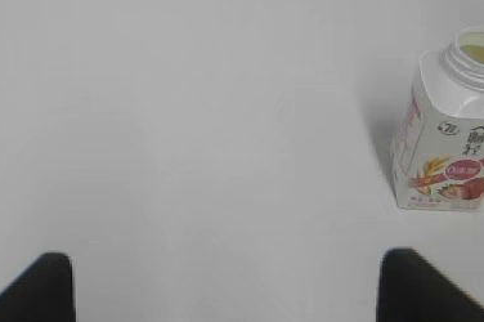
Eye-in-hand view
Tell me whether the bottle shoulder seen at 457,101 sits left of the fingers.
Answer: nope
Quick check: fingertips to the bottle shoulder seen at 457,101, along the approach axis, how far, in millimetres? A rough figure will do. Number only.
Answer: 230
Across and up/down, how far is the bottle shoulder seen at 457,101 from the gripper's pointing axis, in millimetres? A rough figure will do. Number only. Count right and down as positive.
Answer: [131, 44]
